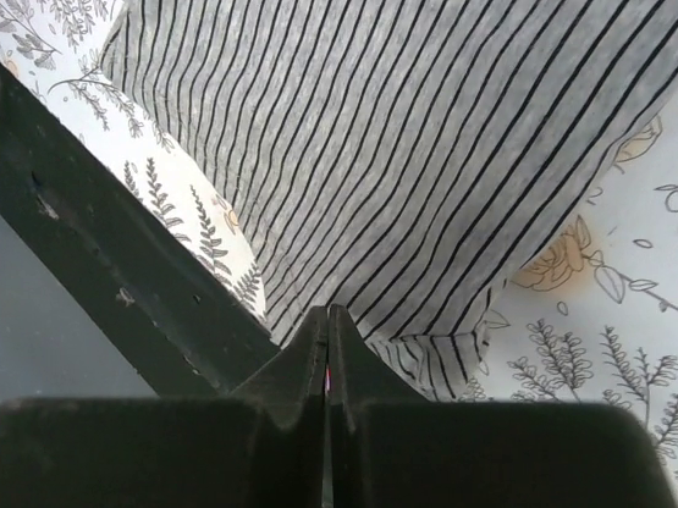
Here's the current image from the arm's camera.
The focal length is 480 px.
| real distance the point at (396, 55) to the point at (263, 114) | 58 mm. |
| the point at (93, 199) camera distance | 272 mm. |
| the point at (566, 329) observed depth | 149 mm. |
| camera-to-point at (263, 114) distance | 180 mm. |
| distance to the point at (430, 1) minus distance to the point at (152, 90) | -74 mm. |
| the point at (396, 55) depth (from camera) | 145 mm. |
